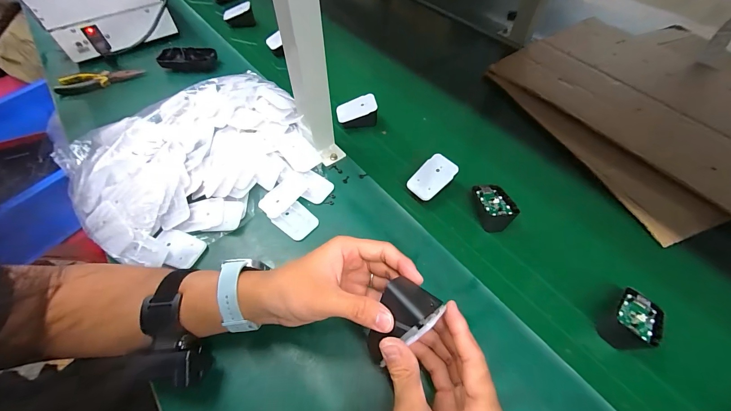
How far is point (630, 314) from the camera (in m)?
0.325
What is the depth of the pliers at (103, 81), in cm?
62.4
